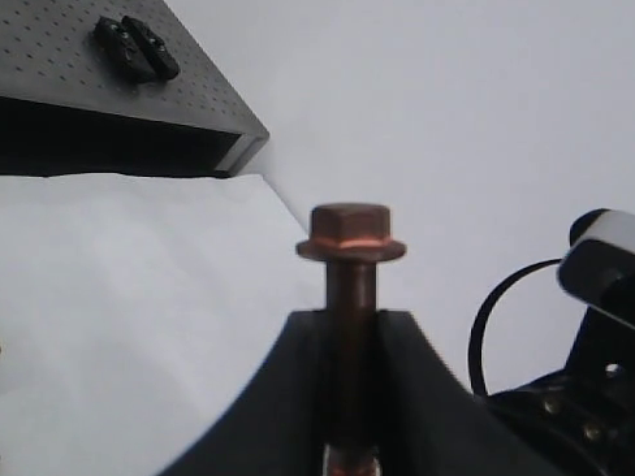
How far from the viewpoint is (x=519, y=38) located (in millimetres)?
753

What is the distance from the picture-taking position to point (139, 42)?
30.57 inches

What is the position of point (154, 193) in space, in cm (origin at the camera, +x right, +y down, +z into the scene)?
(-18.1, -5.0, 71.9)

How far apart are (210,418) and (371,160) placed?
0.432 m

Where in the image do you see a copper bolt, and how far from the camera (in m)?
[351, 242], 0.105 m

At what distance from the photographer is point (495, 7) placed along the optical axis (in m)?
0.763

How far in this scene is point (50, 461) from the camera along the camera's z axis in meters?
0.430

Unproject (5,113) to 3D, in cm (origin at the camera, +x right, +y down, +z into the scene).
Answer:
(-27.3, -11.0, 57.3)

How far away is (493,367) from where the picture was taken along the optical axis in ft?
2.644

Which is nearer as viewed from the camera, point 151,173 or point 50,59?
point 50,59

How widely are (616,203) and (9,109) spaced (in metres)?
0.632

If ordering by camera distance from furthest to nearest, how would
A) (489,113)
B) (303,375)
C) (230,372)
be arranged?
1. (489,113)
2. (230,372)
3. (303,375)

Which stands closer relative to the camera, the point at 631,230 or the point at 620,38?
the point at 631,230

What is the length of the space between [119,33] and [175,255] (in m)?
0.279

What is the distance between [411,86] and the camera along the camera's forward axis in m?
0.825

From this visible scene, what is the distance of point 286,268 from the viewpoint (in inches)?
32.06

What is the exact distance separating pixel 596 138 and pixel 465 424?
725 millimetres

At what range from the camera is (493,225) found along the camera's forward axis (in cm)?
79.0
